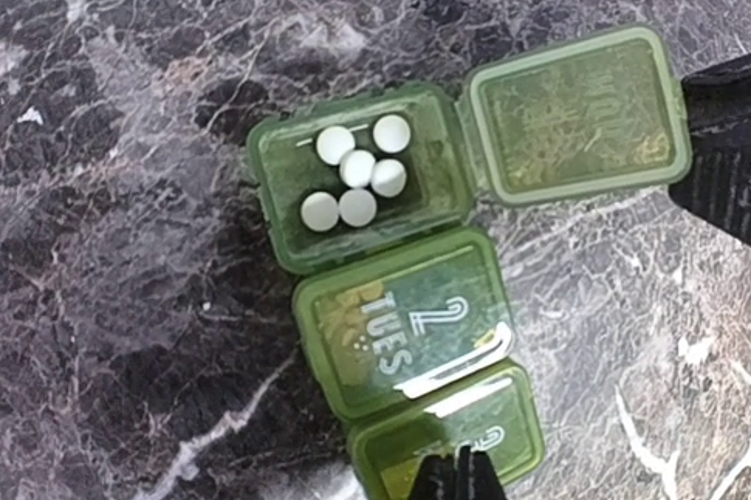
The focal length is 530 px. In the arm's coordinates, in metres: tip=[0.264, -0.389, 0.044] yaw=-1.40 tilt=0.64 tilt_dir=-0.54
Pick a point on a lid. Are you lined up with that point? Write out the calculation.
Lid: pixel (486, 414)
Spot straight below the gripper: (402, 423)
Offset right in the picture ≈ 0.010 m
Offset up in the picture ≈ 0.009 m
Picture right, in the arm's axes = (cos(yaw), sin(yaw)) = (cos(-1.40), sin(-1.40)) = (0.170, -0.985)
Picture up, in the arm's axes = (-sin(yaw), cos(yaw)) = (0.985, 0.170)
Move = offset right × picture right + offset up × picture up = 0.010 × (0.170, -0.985) + 0.009 × (0.985, 0.170) = (0.011, -0.008) m
Target = tip + move = (0.264, -0.389) + (0.011, -0.008) = (0.275, -0.397) m
Distance to move = √(0.011² + (-0.008)²) = 0.014 m
Lined up (within 0.02 m)? 0.014 < 0.02, so yes
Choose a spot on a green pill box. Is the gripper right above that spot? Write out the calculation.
Green pill box: pixel (576, 119)
Spot straight below the gripper: (402, 423)
Offset right in the picture ≈ 0.022 m
Offset up in the picture ≈ 0.067 m
Picture right, in the arm's axes = (cos(yaw), sin(yaw)) = (cos(-1.40), sin(-1.40)) = (0.170, -0.985)
Picture up, in the arm's axes = (-sin(yaw), cos(yaw)) = (0.985, 0.170)
Move = offset right × picture right + offset up × picture up = 0.022 × (0.170, -0.985) + 0.067 × (0.985, 0.170) = (0.070, -0.010) m
Target = tip + move = (0.264, -0.389) + (0.070, -0.010) = (0.334, -0.399) m
Distance to move = √(0.070² + (-0.010)²) = 0.071 m
Lined up (within 0.02 m)? 0.071 ≥ 0.02, so no
